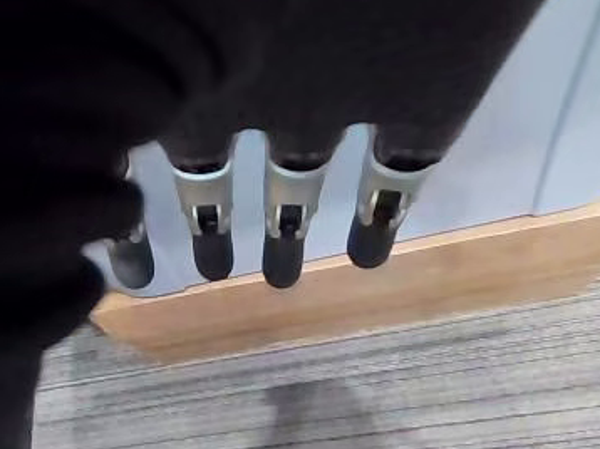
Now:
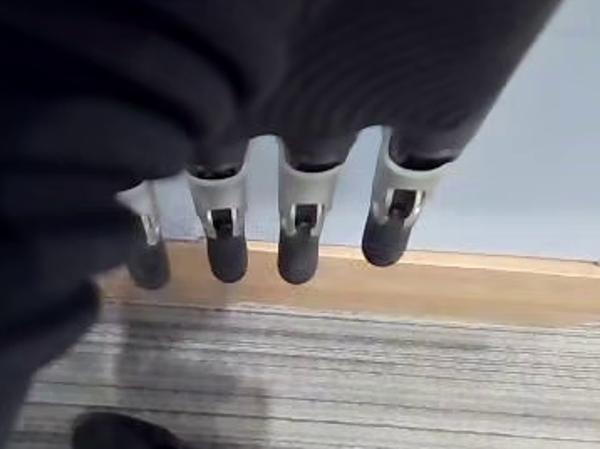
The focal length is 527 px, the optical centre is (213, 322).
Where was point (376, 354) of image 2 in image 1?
[399, 362]
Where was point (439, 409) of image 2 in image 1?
[475, 400]
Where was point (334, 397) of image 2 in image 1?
[367, 409]
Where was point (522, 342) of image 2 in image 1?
[544, 318]
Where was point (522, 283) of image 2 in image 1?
[473, 257]
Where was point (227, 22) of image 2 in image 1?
on the gripper
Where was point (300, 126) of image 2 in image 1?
on the gripper
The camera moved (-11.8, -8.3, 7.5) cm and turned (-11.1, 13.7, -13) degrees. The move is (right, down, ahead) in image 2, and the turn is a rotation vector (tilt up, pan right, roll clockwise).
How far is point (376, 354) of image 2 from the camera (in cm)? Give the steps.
Match in image 1: (399, 362)
Lens distortion: small
Corrected for the turn = (399, 362) rotated by (11.1, -13.7, 13) degrees = (265, 285)
Shift in x = 265 - 376 = -111 px
Pixels from centre = 265 - 213 = 52 px
Depth = (focal length * move right - pixels from centre * move ahead) / shift = (527 * (-11.8) - 52 * 7.5) / (-111) = (-6218.6 - 390) / (-111) = -6608.6 / (-111) = 59.5 cm
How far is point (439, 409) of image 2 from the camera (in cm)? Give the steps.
Match in image 1: (475, 400)
Lens distortion: small
Corrected for the turn = (475, 400) rotated by (11.1, -13.7, 13) degrees = (319, 334)
Shift in x = 319 - 439 = -120 px
Pixels from centre = 319 - 213 = 106 px
Depth = (focal length * move right - pixels from centre * move ahead) / shift = (527 * (-11.8) - 106 * 7.5) / (-120) = (-6218.6 - 795) / (-120) = -7013.6 / (-120) = 58.4 cm
